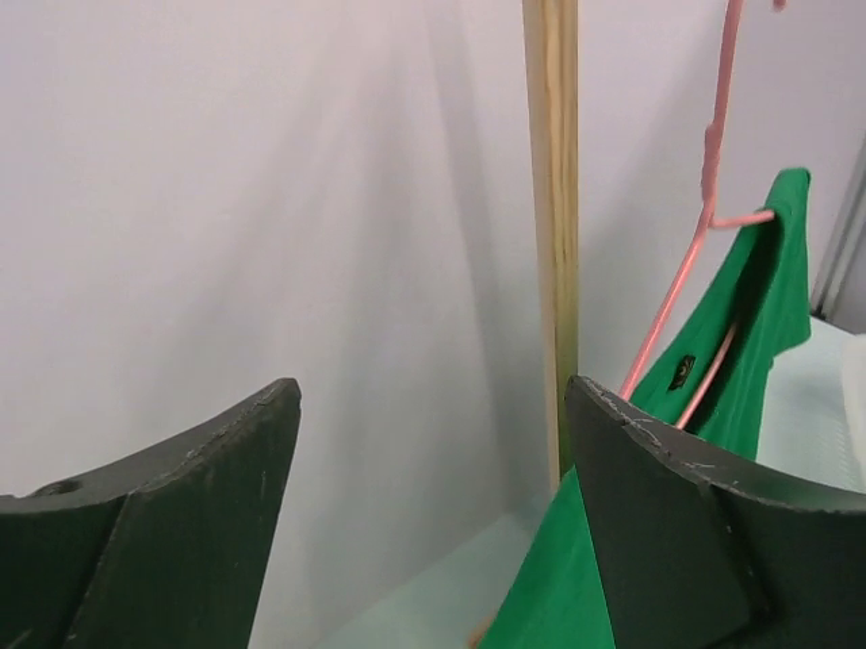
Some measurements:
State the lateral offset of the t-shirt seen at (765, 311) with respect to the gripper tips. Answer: 19.5 centimeters to the right to line up with the t-shirt seen at (765, 311).
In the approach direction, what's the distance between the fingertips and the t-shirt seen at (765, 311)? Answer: Something like 12.2 centimeters.
